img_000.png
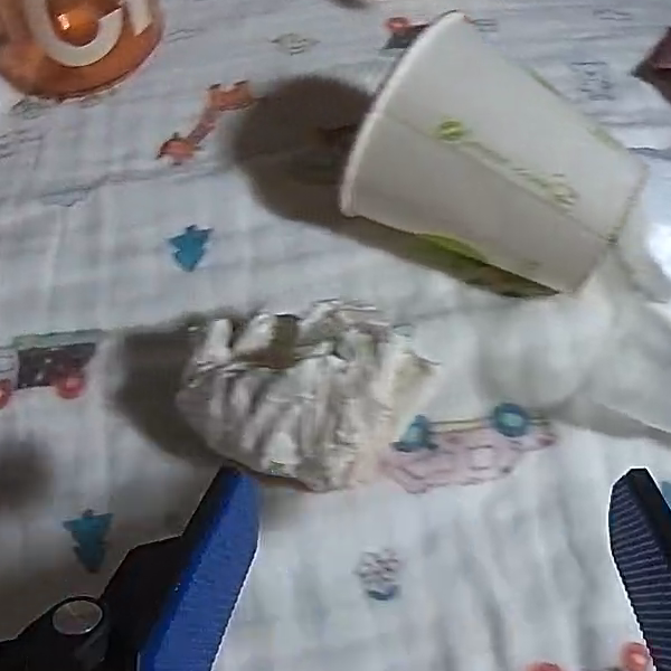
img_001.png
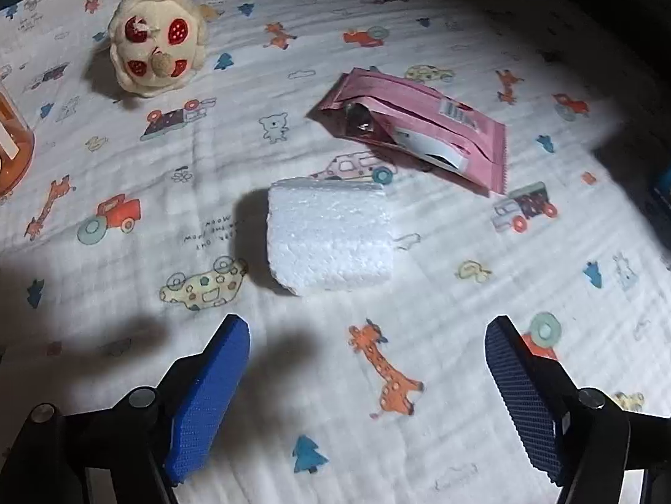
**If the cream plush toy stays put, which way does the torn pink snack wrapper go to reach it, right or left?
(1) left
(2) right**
(1) left

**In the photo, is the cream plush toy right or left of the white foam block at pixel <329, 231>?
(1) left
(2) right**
(1) left

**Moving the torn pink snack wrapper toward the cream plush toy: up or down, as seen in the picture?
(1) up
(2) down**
(1) up

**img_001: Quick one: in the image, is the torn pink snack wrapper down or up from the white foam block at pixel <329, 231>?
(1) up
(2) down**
(1) up

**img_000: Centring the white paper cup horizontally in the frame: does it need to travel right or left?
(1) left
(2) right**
(1) left

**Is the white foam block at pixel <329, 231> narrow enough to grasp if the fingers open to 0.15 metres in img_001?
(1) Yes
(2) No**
(1) Yes

